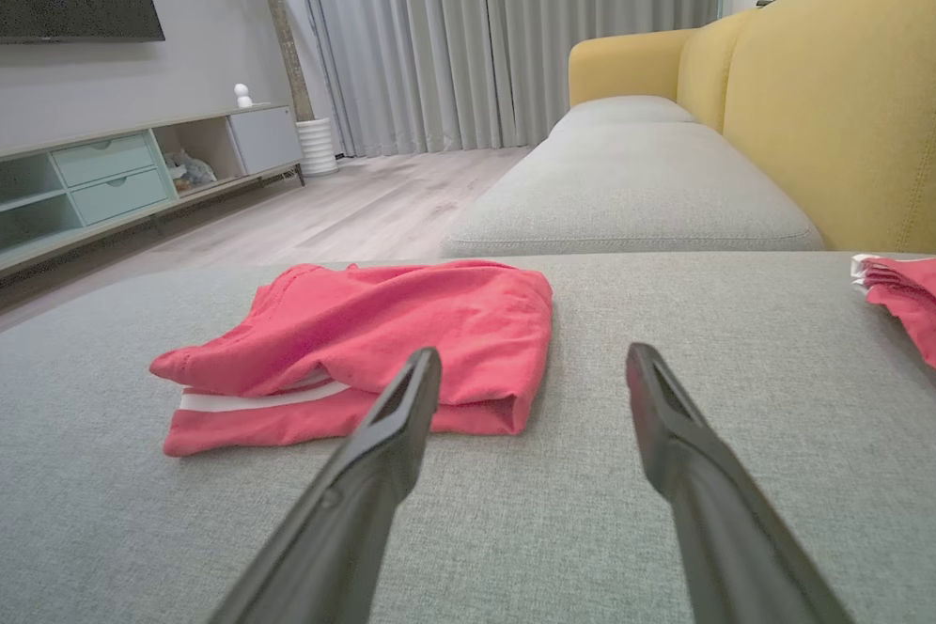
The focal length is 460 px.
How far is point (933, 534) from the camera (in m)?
0.17
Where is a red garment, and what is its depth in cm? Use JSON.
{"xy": [327, 335], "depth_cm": 26.5}
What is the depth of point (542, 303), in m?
0.30
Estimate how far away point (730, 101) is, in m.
1.37
